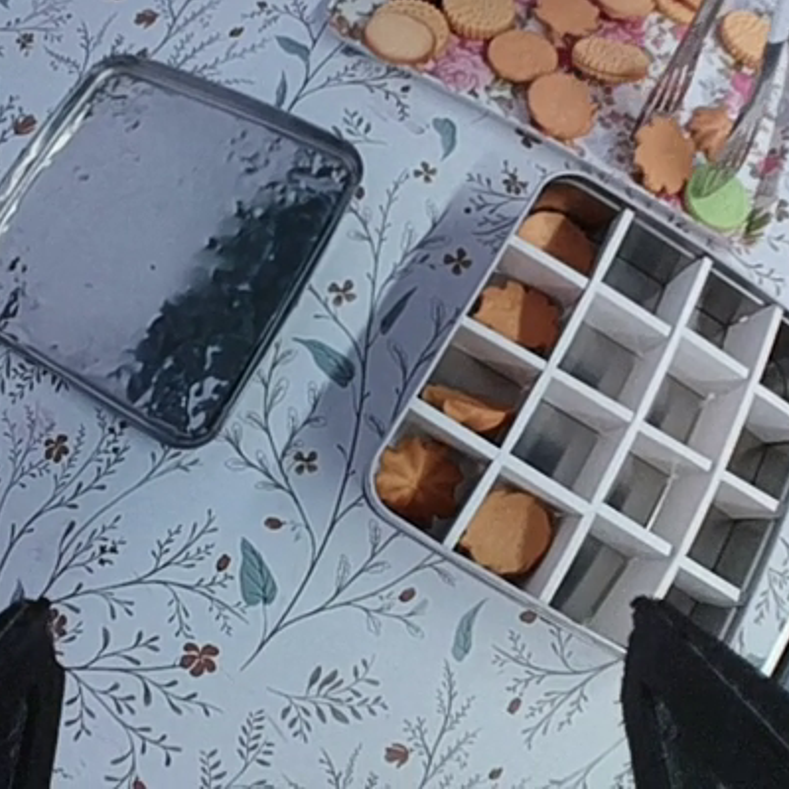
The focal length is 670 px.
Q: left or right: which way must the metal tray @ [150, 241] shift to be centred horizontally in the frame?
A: Right.
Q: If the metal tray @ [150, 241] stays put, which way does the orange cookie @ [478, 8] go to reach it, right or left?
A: Left.
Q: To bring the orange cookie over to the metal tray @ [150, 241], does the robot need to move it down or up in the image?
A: Down.
